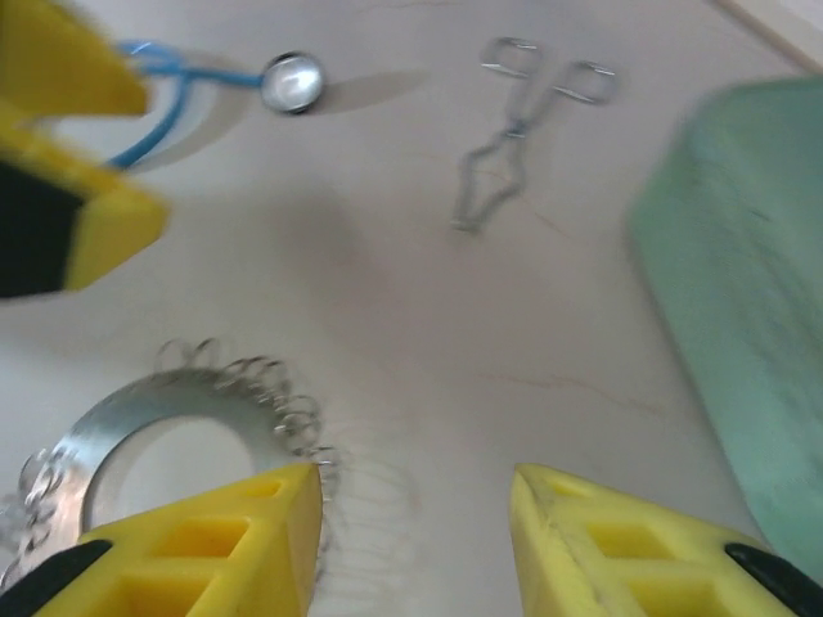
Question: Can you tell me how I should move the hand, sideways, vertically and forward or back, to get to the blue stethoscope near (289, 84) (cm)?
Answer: Left by 9.4 cm, then up by 5.3 cm, then forward by 34.4 cm

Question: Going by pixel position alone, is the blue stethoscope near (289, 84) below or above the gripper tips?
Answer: Above

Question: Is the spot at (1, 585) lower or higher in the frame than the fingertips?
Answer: Lower

